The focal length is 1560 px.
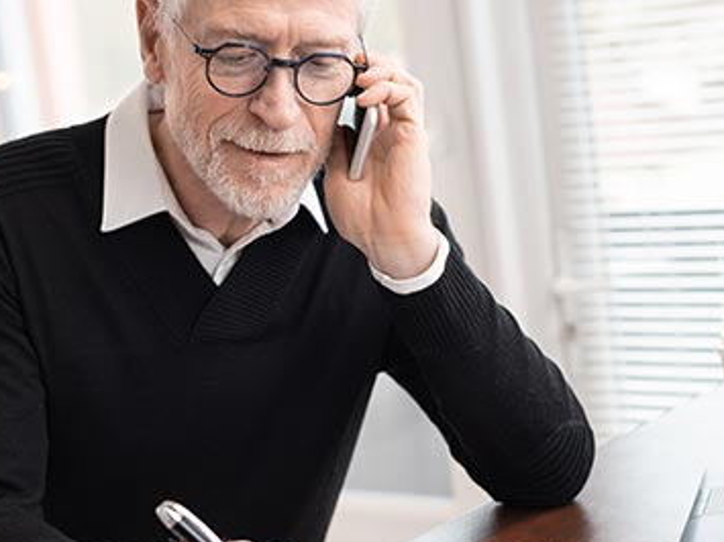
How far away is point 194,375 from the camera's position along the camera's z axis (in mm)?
1742

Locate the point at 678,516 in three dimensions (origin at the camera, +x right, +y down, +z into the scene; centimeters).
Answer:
(30, 24, 148)

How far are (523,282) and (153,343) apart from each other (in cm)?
140

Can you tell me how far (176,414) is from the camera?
1745mm

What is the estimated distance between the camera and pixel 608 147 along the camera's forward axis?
2.94m

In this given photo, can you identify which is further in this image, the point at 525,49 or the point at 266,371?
the point at 525,49

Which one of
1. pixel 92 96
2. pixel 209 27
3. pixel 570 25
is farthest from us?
pixel 92 96

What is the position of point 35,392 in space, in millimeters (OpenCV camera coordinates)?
(-342, 128, 1651)

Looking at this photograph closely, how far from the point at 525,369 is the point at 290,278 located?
0.29 m

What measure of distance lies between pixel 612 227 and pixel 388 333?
125cm

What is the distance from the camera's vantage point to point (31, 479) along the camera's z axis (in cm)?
158

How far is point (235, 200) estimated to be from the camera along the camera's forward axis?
1670 mm

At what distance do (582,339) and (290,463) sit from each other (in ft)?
4.34

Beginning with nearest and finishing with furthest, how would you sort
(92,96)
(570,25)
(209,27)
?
(209,27), (570,25), (92,96)

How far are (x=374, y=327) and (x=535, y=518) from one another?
13.4 inches

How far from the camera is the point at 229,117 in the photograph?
163 centimetres

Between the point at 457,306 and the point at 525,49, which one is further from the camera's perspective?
the point at 525,49

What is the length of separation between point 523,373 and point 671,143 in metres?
1.30

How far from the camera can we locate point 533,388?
1.68 metres

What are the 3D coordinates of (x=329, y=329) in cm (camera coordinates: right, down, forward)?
(-4, 7, 180)

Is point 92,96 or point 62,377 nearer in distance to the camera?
point 62,377

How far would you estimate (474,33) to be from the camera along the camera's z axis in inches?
115

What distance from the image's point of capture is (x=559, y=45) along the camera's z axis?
2925mm
